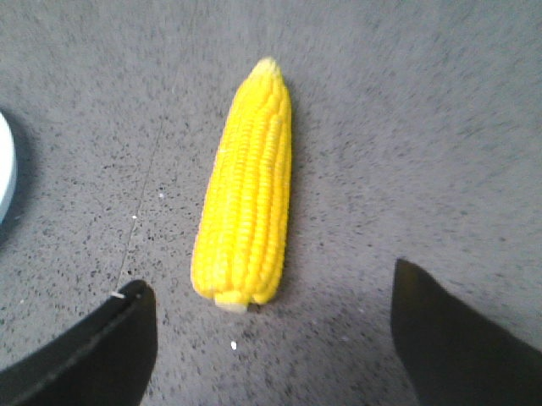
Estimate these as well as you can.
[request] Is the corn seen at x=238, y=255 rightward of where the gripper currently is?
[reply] No.
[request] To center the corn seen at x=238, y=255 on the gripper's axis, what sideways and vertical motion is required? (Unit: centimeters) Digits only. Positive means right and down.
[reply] -1.9, 3.6
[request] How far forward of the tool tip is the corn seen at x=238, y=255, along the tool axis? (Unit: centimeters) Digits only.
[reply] 9.4
